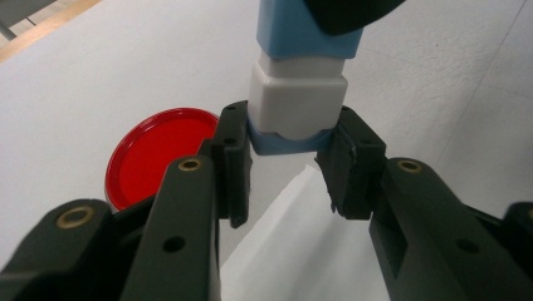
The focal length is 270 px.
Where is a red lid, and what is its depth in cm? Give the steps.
Location: (167, 137)
Edges: (108, 195), (197, 109)
Apparent span = √((197 - 108)² + (195 - 109)²) = 124 px
Physical span ≈ 7.1 cm
Distance = focal length · physical span / apparent span = 270 · 7.1 / 124 = 15.5 cm
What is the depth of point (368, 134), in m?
0.083
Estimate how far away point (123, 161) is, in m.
0.163
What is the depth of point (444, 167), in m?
0.141
